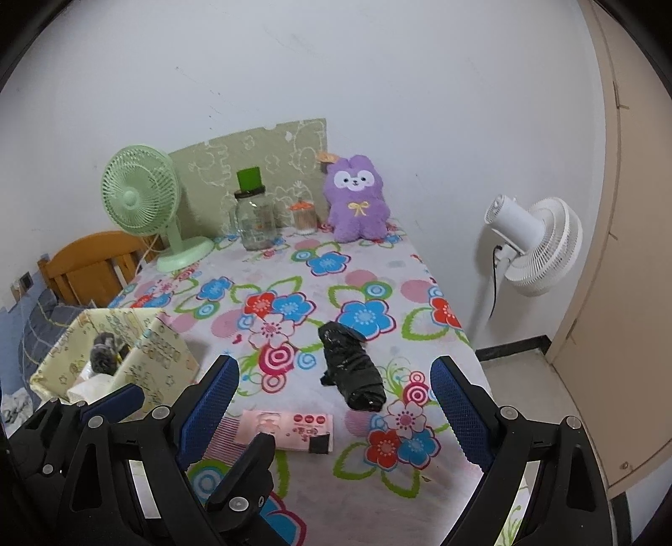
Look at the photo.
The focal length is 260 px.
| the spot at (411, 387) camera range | 24.6 cm. |
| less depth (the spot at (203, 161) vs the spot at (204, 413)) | The spot at (204, 413). |
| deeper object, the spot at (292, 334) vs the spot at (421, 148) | The spot at (421, 148). |
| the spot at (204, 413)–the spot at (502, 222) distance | 66.3 cm. |
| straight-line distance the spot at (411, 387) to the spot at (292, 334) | 16.5 cm. |
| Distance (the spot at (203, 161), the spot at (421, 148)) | 58.1 cm. |
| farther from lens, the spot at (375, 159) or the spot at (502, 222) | The spot at (375, 159). |
